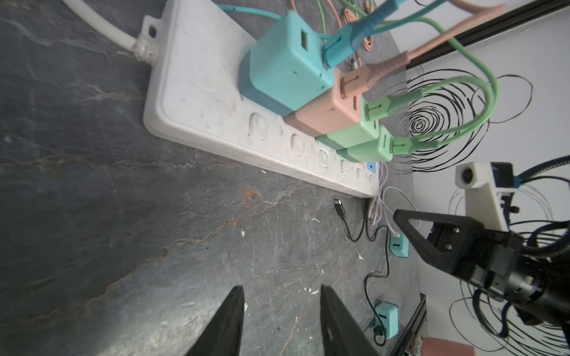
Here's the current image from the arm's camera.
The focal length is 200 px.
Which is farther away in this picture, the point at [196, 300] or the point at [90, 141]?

Checking the point at [196, 300] against the point at [90, 141], the farther from the camera turns out to be the point at [196, 300].

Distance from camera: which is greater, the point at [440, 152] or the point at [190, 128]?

Of the pair the point at [440, 152] and the point at [190, 128], the one farther out is the point at [440, 152].

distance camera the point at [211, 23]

The point at [211, 23] has a depth from the camera of 11.8cm.

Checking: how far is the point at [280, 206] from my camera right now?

The point at [280, 206] lies at roughly 19.1cm from the camera.

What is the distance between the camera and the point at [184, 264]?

By my estimate, the point at [184, 264] is 12.5cm from the camera.

